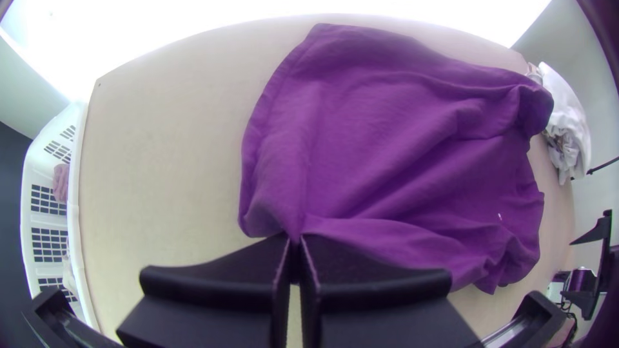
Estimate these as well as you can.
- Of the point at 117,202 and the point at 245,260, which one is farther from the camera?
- The point at 117,202
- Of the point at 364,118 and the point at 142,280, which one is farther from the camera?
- The point at 364,118
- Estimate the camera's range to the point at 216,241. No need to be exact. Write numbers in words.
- Nine inches
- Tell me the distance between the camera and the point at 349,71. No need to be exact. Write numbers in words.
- Ten inches
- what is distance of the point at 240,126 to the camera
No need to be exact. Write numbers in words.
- Ten inches
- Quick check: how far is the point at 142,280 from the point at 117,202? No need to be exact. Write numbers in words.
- Eleven inches
